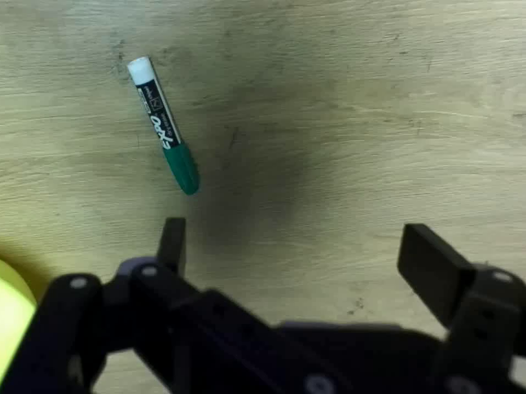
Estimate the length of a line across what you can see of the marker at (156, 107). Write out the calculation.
True size ≈ 12.9 cm
Endpoints: (135, 59), (194, 192)
Size in pixels = sqrt((194 - 135)^2 + (192 - 59)^2) = 145 px
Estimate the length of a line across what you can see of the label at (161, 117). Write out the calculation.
True size ≈ 5.9 cm
Endpoints: (145, 83), (174, 146)
Size in pixels = sqrt((174 - 145)^2 + (146 - 83)^2) = 69 px
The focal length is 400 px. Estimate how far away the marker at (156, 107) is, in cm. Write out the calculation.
Depth = focal length * true size / size in pixels = 400 * 12.9 / 145 = 35.6 cm
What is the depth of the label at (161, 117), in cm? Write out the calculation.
Depth = focal length * true size / size in pixels = 400 * 5.9 / 69 = 34.2 cm
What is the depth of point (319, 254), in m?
0.44
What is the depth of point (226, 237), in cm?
41.7
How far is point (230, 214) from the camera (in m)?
0.41
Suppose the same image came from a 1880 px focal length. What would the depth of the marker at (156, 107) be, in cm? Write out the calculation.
Depth = focal length * true size / size in pixels = 1880 * 12.9 / 145 = 167.3 cm
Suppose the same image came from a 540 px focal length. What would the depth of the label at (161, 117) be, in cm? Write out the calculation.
Depth = focal length * true size / size in pixels = 540 * 5.9 / 69 = 46.2 cm
